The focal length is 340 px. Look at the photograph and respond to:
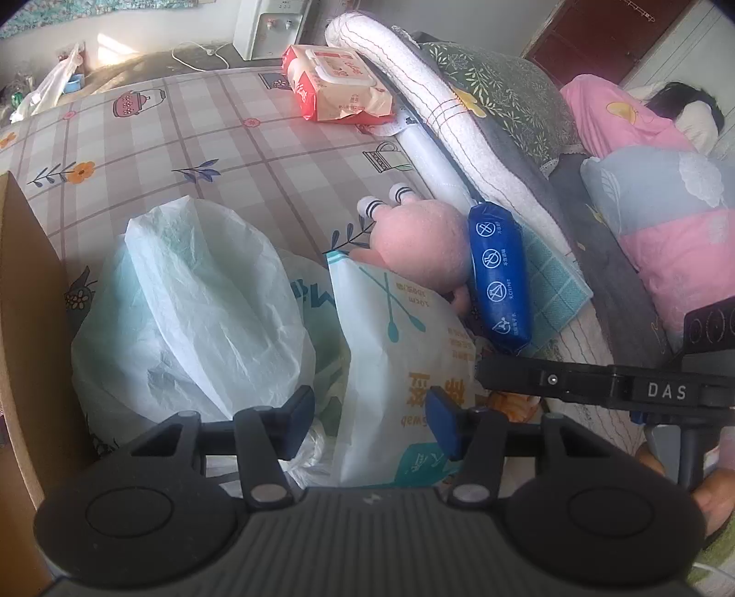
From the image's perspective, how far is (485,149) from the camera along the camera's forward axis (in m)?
0.361

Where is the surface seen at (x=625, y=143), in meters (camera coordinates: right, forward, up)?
(0.484, 0.458, 0.323)

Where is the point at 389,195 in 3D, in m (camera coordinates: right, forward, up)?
(0.019, 0.339, 0.121)

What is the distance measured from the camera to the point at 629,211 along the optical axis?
0.429 meters

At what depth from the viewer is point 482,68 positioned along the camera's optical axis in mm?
421

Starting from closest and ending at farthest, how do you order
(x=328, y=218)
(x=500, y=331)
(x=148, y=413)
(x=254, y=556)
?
(x=254, y=556) → (x=148, y=413) → (x=500, y=331) → (x=328, y=218)

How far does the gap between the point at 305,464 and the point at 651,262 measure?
57.8 cm

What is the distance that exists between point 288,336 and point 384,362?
1.90 inches

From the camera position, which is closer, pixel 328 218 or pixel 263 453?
pixel 263 453

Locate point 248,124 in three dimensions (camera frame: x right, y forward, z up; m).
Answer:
(-0.148, 0.351, 0.229)

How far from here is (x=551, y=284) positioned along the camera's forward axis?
31.7 cm

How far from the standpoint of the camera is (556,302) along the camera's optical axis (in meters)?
0.312

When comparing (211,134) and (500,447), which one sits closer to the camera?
(500,447)

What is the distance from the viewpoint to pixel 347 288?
0.147m

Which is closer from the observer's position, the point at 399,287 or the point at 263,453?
the point at 263,453

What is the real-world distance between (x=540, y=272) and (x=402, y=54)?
1.154ft

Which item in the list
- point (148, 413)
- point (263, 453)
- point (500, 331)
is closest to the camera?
point (263, 453)

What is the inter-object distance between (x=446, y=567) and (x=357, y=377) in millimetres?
98

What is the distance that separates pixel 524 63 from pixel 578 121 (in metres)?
0.189

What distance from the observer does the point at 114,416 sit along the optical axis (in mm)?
129

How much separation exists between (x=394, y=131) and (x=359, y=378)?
1.267 feet

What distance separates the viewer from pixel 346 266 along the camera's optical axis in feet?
0.493

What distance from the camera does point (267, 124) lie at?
36.0 centimetres
